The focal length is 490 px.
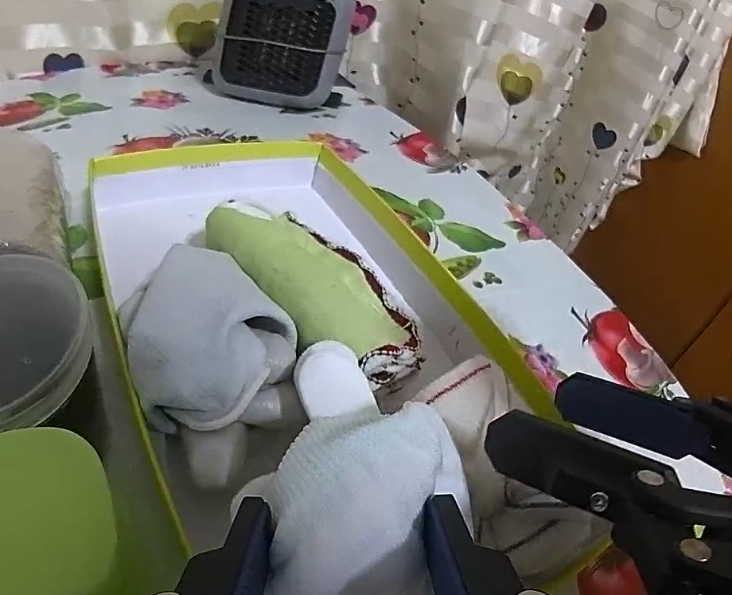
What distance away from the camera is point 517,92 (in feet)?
2.142

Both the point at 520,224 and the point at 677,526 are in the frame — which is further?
the point at 520,224

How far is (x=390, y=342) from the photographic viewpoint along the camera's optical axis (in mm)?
183

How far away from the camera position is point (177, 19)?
18.05 inches

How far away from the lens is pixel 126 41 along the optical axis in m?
0.447

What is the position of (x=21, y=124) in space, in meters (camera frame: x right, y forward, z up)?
(-0.288, 0.326, 0.163)

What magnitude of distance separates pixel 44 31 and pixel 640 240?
102.3cm

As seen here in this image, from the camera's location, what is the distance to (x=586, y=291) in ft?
1.080

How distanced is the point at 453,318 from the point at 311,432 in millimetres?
134

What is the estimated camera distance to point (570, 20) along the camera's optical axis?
0.593 m

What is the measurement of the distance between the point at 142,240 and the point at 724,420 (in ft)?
0.895

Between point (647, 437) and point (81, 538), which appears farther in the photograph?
point (647, 437)

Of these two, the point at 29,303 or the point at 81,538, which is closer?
the point at 81,538

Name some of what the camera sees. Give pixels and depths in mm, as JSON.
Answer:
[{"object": "box", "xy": [411, 241], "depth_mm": 256}, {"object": "white glove", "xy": [360, 480], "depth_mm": 103}]

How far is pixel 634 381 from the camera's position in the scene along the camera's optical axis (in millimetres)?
280

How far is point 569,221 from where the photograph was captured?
2.971ft

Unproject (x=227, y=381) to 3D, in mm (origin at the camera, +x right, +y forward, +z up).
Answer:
(-42, 142, -25)
